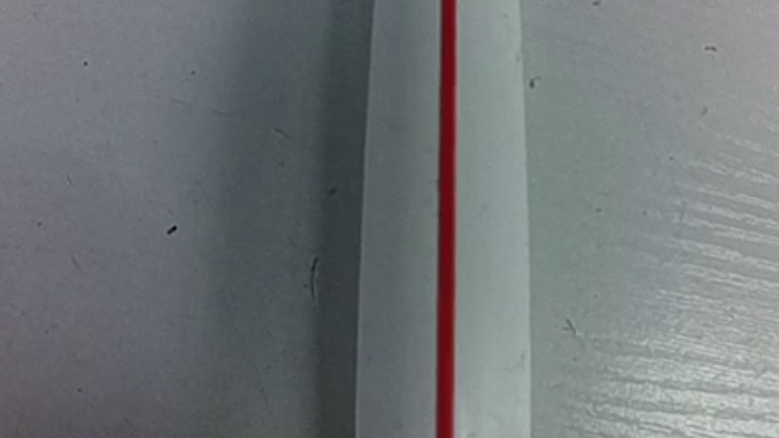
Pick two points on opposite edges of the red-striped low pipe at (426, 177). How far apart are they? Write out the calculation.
True span ≈ 2.7 cm
Endpoints: (367, 177), (526, 178)
Span in pixels = √((526 − 367)² + (178 − 177)²) = 159 px
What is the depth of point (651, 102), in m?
0.118
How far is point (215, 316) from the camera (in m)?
0.104
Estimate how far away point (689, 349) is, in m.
0.104
